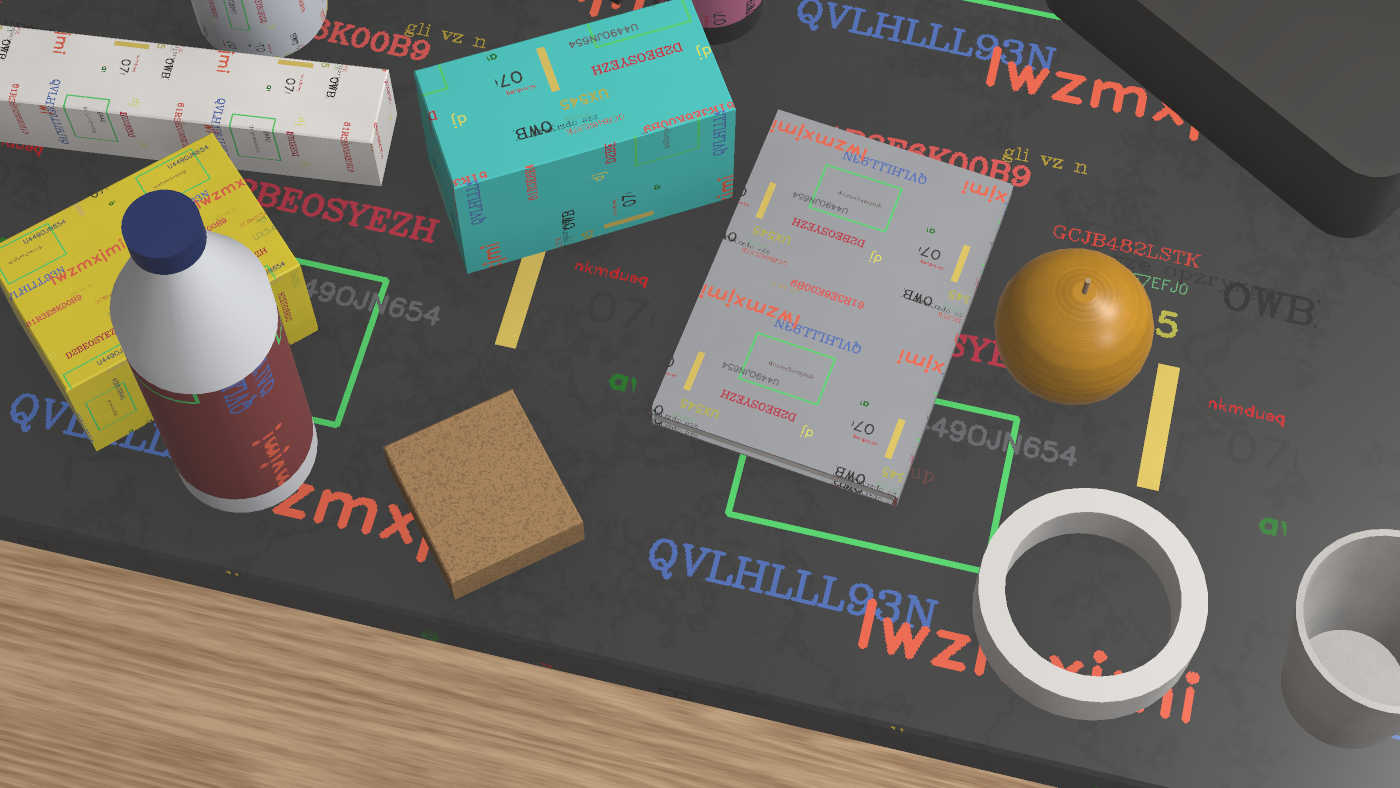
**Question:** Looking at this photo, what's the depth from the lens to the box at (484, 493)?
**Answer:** Close to 1.070 m.

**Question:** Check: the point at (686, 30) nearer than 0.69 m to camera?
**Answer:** No

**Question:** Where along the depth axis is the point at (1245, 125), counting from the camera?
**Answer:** It's 1.146 m away.

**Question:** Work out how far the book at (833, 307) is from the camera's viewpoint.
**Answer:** Approximately 1.123 m.

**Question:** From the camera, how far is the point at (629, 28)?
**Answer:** Roughly 1.109 m.

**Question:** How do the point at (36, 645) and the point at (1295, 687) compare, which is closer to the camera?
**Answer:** The point at (1295, 687) is closest.

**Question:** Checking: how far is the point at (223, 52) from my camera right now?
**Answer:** The depth is 1.148 m.

